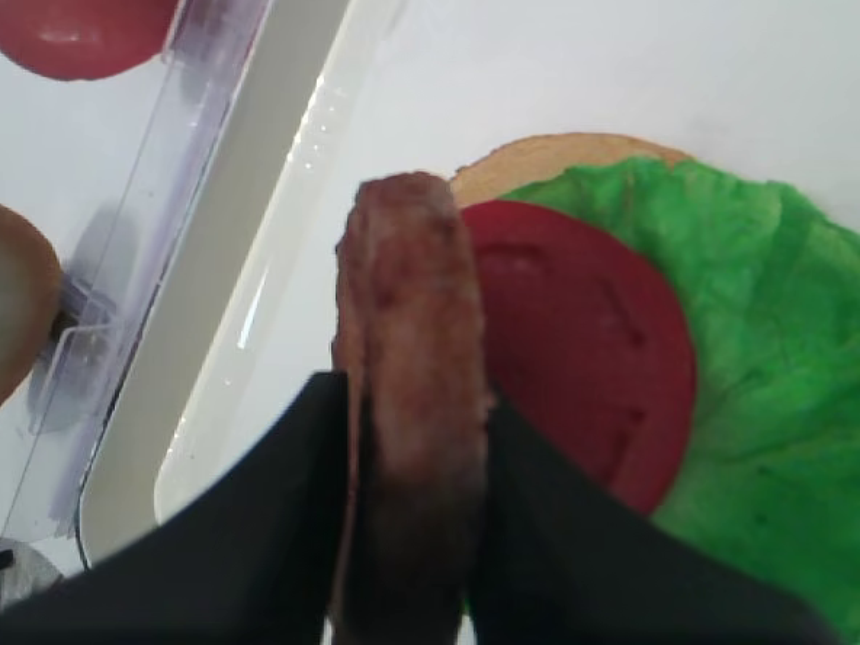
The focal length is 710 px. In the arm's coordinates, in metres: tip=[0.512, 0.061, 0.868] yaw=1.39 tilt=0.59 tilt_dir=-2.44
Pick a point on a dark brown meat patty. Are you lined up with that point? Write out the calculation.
Dark brown meat patty: pixel (408, 281)
Going straight down, the gripper lands at: (526, 363)
Offset right in the image ≈ 0.018 m, after correcting for the viewing angle (in raw pixels, the point is left of the landing spot)
Offset up in the image ≈ 0.026 m
Image right, in the arm's axes = (cos(yaw), sin(yaw)) = (cos(1.39), sin(1.39)) = (0.180, 0.984)
Image up, in the arm's axes = (-sin(yaw), cos(yaw)) = (-0.984, 0.180)
Move = offset right × image right + offset up × image up = 0.018 × (0.180, 0.984) + 0.026 × (-0.984, 0.180) = (-0.022, 0.022) m
Target = tip + move = (0.512, 0.061) + (-0.022, 0.022) = (0.490, 0.083) m
Distance to move = √((-0.022)² + 0.022²) = 0.031 m
Lined up (within 0.02 m)? 0.031 ≥ 0.02, so no
